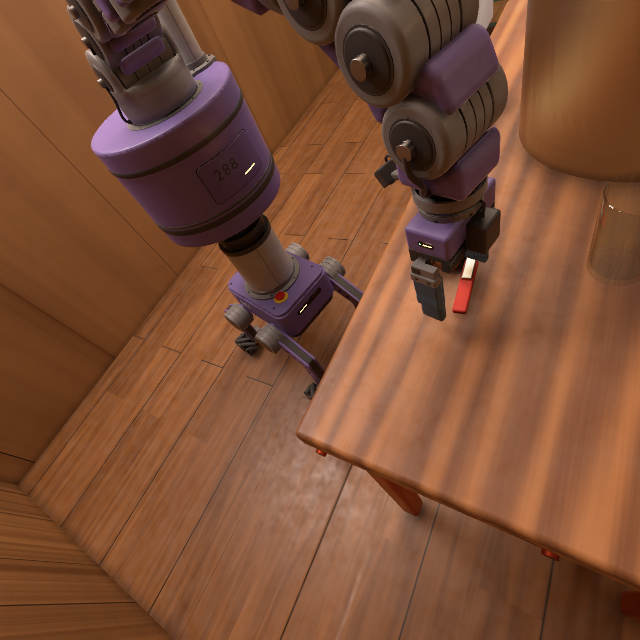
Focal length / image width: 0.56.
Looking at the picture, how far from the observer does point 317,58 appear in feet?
9.047

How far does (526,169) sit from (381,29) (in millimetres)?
455

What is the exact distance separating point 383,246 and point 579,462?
4.682 ft

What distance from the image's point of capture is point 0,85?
1.325 metres

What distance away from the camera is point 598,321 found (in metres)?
0.420

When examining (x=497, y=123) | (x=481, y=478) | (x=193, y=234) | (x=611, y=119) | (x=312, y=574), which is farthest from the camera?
(x=312, y=574)

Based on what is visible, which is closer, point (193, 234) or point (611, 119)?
point (611, 119)

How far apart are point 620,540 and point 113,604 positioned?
1.329 meters

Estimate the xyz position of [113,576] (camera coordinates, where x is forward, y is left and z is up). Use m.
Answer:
(1.247, 0.693, -0.861)

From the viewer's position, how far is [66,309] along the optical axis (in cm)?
164.9

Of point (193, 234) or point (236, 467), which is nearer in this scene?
point (193, 234)

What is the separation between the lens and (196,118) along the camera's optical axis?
698 millimetres

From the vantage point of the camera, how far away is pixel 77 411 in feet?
5.774

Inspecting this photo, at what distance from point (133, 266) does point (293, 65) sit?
5.907 ft

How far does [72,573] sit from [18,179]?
4.590ft

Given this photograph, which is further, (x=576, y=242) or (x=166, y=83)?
(x=166, y=83)

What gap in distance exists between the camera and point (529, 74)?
0.535 m

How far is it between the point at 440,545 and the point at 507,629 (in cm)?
20.8

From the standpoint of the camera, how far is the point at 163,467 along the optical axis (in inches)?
56.07

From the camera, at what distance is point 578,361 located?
0.404 metres

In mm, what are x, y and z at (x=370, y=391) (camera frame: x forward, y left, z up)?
(466, -63, -90)

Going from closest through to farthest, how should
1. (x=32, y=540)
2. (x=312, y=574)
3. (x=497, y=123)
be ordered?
(x=497, y=123) → (x=312, y=574) → (x=32, y=540)

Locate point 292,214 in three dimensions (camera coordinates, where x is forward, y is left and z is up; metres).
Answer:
(2.079, 0.154, 0.590)
